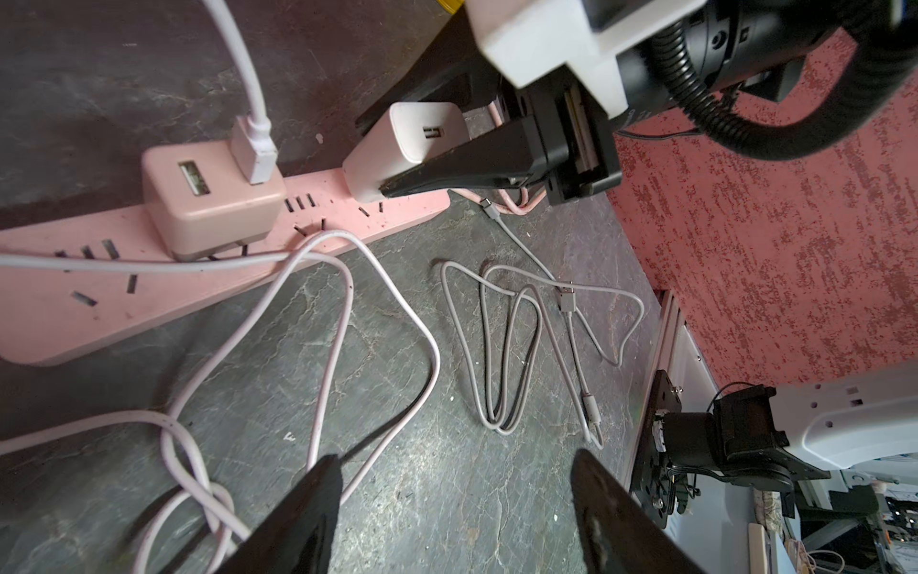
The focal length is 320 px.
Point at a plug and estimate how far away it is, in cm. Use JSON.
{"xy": [208, 210], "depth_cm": 11.3}
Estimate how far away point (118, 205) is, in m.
0.152
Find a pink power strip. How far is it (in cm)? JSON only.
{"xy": [78, 315], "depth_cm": 11.7}
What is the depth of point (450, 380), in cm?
24.9
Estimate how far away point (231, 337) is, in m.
0.149
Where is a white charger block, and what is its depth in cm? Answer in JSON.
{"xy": [419, 130], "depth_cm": 15.0}
